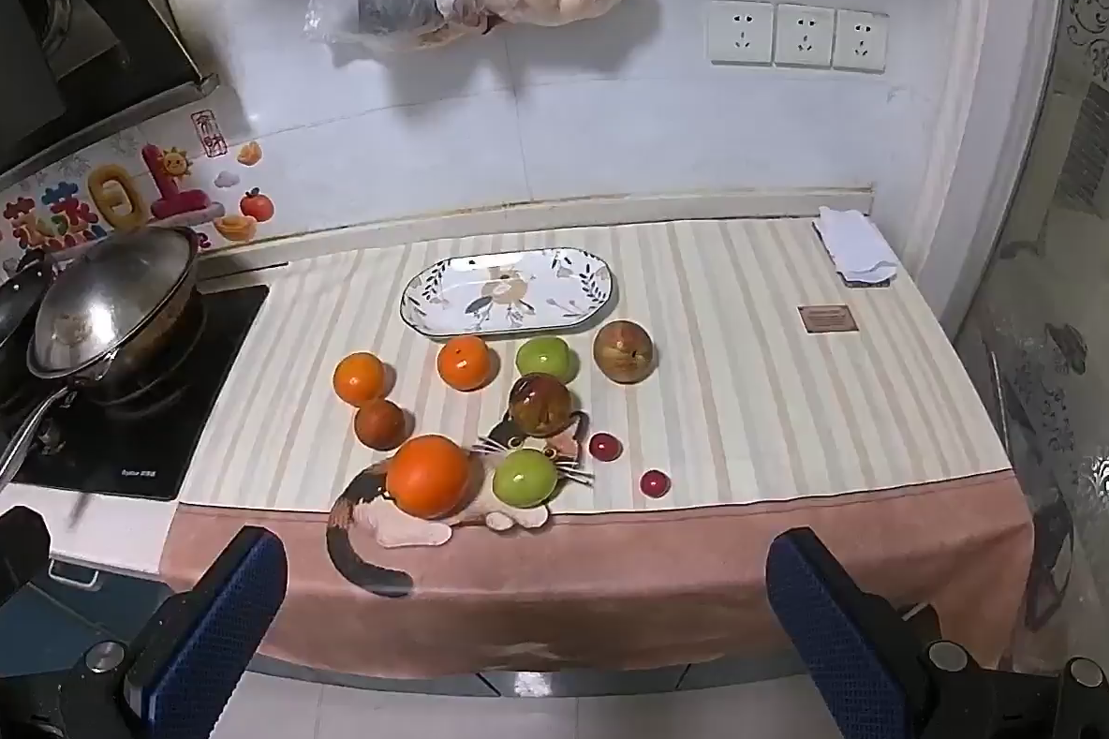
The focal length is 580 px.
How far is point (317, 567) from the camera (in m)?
0.54
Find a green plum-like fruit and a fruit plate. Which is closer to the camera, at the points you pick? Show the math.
Green plum-like fruit: at (527, 475), depth ~ 54.5 cm
Fruit plate: at (538, 289), depth ~ 76.6 cm
Comparison: 54.5 < 76.6
Closer: green plum-like fruit
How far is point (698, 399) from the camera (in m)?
0.62
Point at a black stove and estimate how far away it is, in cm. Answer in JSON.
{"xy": [132, 446], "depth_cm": 67.9}
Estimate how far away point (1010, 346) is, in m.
0.63
